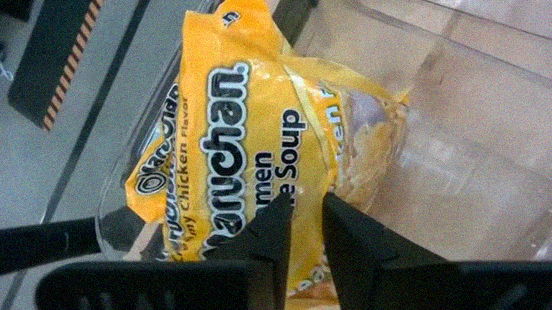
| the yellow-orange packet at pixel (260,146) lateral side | left |
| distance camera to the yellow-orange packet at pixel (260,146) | 11cm |
